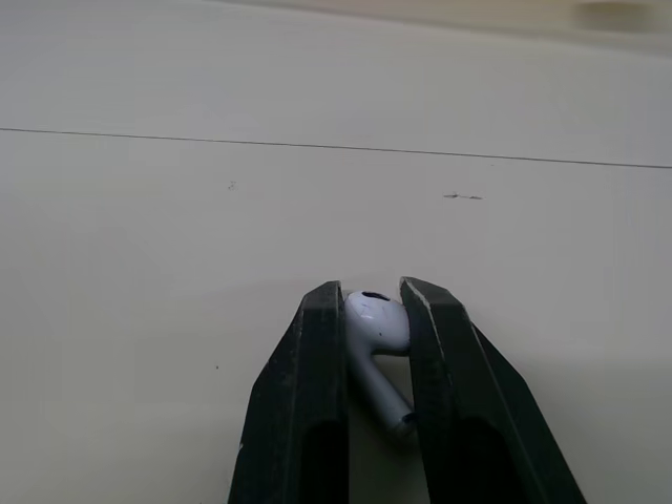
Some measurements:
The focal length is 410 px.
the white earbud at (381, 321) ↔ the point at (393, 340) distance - 0.005 m
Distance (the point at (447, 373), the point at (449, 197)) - 0.082 m
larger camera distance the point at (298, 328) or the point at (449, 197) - the point at (449, 197)
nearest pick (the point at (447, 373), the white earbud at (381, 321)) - the point at (447, 373)
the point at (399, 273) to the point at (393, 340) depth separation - 0.021 m
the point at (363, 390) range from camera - 0.082 m
